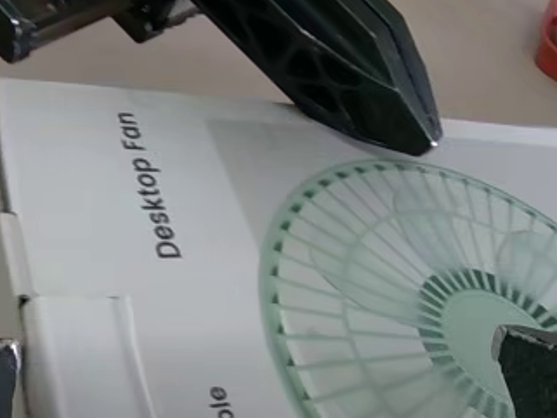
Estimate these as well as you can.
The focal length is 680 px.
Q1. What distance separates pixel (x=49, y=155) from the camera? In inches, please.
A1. ~5.4 inches

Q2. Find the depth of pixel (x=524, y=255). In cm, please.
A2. ~17.7 centimetres

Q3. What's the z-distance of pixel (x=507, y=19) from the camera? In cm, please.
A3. ~52.2 centimetres

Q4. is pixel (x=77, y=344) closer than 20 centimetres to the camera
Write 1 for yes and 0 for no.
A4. 1

